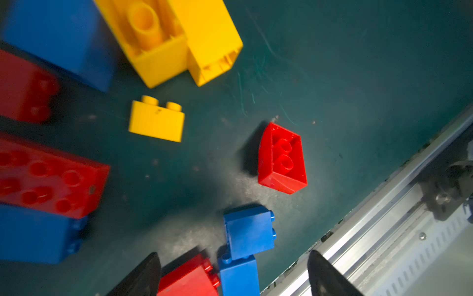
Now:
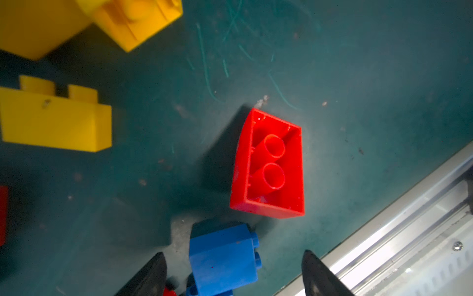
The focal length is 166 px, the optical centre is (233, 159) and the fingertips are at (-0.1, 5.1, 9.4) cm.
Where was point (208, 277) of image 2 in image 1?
[239, 241]
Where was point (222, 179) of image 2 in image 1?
[249, 169]
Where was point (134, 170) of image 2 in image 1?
[191, 159]
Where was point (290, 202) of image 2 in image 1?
[298, 177]
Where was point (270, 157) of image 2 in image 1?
[283, 151]
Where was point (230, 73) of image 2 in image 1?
[256, 101]
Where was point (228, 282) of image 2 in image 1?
[253, 246]
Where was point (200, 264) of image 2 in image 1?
[234, 230]
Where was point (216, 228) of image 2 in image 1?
[243, 207]
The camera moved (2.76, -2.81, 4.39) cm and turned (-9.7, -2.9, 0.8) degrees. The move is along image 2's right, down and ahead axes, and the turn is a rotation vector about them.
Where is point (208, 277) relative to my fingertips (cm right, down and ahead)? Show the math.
In image 1: (239, 241)
Lens distortion: small
Corrected for the turn = (239, 241) rotated by (9.7, 2.9, -0.8) degrees = (248, 209)
Parallax in y = 209 - 277 = -68 px
Pixels from centre = 209 - 159 = 50 px
Depth = (focal length · move down - pixels from centre · move ahead) / parallax = (166 · (-2.81) - 50 · 4.39) / (-68) = (-466.46 - 219.5) / (-68) = -685.96 / (-68) = 10.1 cm
Right of the camera ≈ -1.5 cm
Down from the camera ≈ 6.7 cm
From the fingertips = (right, down, depth) - fingertips = (-1.5, 6.7, 10.1) - (-0.1, 5.1, 9.4) = (-1.4, 1.6, 0.7) cm
If I closed now, would that point be between the fingertips? maybe
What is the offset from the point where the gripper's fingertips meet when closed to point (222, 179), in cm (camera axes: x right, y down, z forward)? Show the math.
In image 1: (249, 169)
Lens distortion: small
Corrected for the turn = (249, 169) rotated by (9.7, 2.9, -0.8) degrees = (258, 140)
Parallax in y = 140 - 179 = -39 px
Pixels from centre = 140 - 159 = -19 px
Depth = (focal length · move down - pixels from centre · move ahead) / parallax = (166 · (-2.81) - (-19) · 4.39) / (-39) = (-466.46 - (-83.41)) / (-39) = -383.05 / (-39) = 9.8 cm
Right of the camera = (x - centre x) · depth / focal length = (222 - 233) · 9.8 / 166 = -0.6 cm
Down from the camera = (y - centre y) · depth / focal length = (179 - 159) · 9.8 / 166 = 1.2 cm
From the fingertips = (right, down, depth) - fingertips = (-0.6, 1.2, 9.8) - (-0.1, 5.1, 9.4) = (-0.5, -3.9, 0.4) cm
If I closed now, would that point be between the fingertips? no
